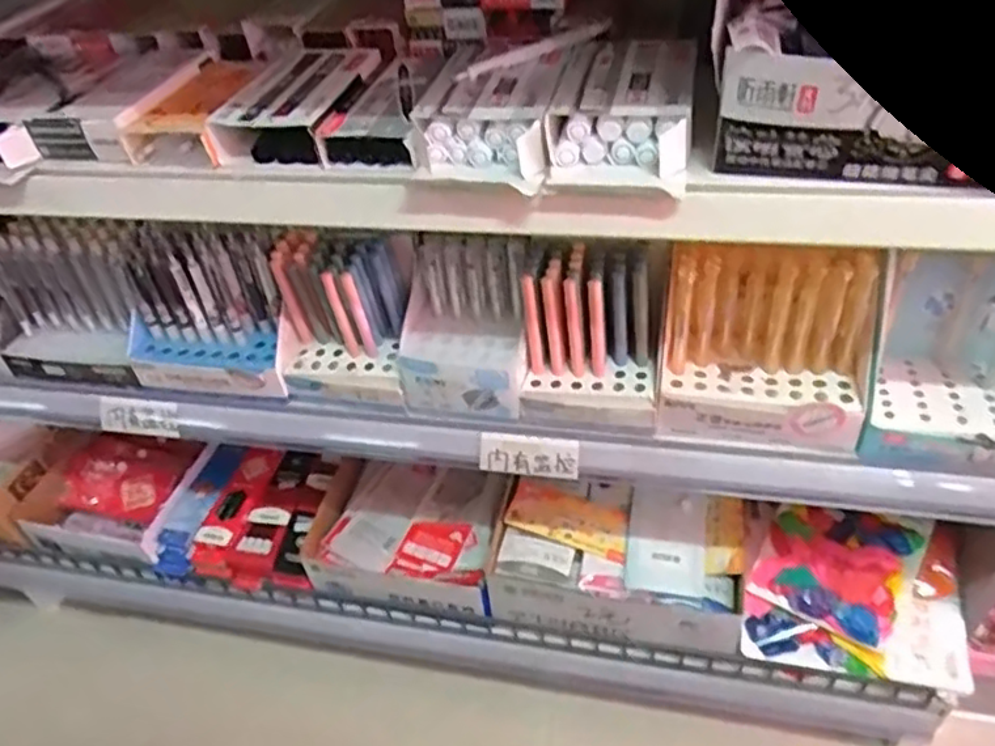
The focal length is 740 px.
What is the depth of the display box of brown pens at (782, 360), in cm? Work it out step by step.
Opposite edges: (661, 348), (871, 348)
Real size ≈ 17.2 cm
Apparent size = 871 − 661 = 210 px
Distance = focal length × real size / apparent size = 740 × 17.2 / 210 = 60.6 cm
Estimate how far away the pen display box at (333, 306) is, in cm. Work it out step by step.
Opposite edges: (341, 231), (341, 399)
Real size ≈ 15.7 cm
Apparent size = 399 − 231 = 168 px
Distance = focal length × real size / apparent size = 740 × 15.7 / 168 = 69.2 cm
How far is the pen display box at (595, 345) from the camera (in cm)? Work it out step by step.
Opposite edges: (595, 240), (595, 426)
Real size ≈ 16.2 cm
Apparent size = 426 − 240 = 186 px
Distance = focal length × real size / apparent size = 740 × 16.2 / 186 = 64.5 cm
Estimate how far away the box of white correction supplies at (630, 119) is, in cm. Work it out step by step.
Opposite edges: (620, 40), (620, 186)
Real size ≈ 10.3 cm
Apparent size = 186 − 40 = 146 px
Distance = focal length × real size / apparent size = 740 × 10.3 / 146 = 52.2 cm
